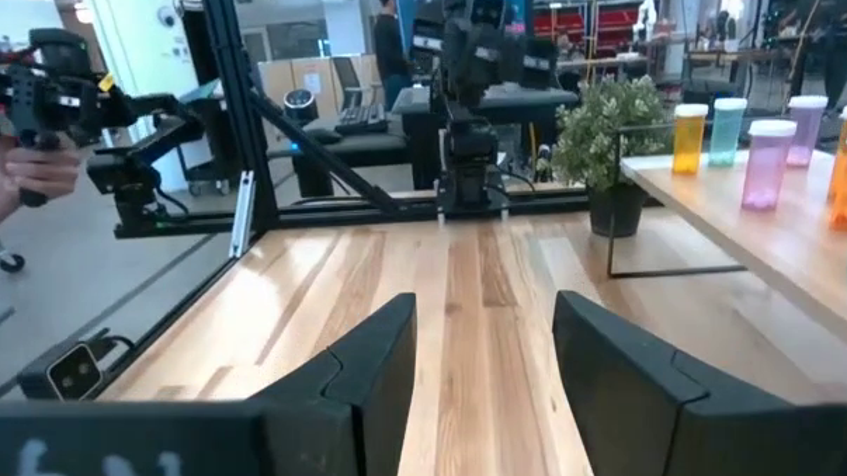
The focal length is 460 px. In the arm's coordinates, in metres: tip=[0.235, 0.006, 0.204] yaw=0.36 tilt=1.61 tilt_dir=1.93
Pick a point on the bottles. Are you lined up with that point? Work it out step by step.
Bottles: at (769, 162)
Where the gripper would land if it went straight down: below the picture
Gap right in the picture: about 0.221 m
Gap up in the picture: about 0.223 m
Picture right, in the arm's axes = (cos(yaw), sin(yaw)) = (cos(0.36), sin(0.36)) = (0.936, 0.352)
Picture up, in the arm's axes = (-sin(yaw), cos(yaw)) = (-0.352, 0.936)
Move = gap right * picture right + gap up * picture up = 0.221 * (0.936, 0.352) + 0.223 * (-0.352, 0.936) = (0.128, 0.287) m
New position = tip + move = (0.235, 0.006) + (0.128, 0.287) = (0.363, 0.293) m
Distance to move = sqrt(0.128^2 + 0.287^2) = 0.314 m
Lined up (within 0.02 m)? 0.314 >= 0.02, so no
